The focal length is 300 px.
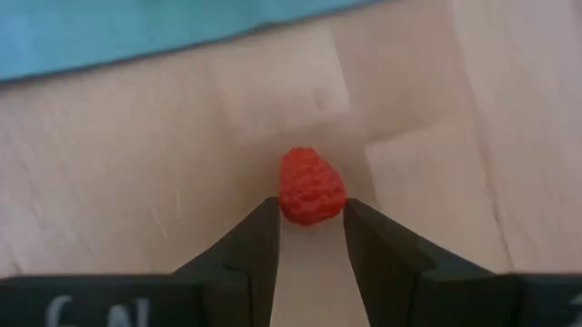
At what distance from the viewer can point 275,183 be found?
0.379 ft

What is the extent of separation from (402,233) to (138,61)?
4.18 inches

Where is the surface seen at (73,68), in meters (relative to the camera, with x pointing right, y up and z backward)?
(-0.079, 0.034, -0.106)

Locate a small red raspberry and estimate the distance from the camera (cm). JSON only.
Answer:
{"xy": [311, 185], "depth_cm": 10.5}

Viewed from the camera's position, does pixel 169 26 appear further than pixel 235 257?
Yes

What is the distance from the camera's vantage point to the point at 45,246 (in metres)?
0.115

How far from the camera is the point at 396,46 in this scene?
0.112m

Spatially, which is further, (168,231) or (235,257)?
(168,231)

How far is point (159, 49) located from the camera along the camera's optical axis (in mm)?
106

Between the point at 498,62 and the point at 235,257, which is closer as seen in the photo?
the point at 235,257

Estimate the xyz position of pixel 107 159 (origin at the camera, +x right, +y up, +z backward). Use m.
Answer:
(-0.069, 0.001, -0.112)

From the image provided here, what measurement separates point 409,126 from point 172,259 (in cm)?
10.8

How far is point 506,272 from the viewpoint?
124 mm

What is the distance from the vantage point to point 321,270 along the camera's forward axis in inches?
4.74

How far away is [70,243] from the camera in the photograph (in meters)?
0.115

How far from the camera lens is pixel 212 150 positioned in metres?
0.113

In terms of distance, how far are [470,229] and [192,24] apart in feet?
0.444

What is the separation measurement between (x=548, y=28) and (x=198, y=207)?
15.3 cm
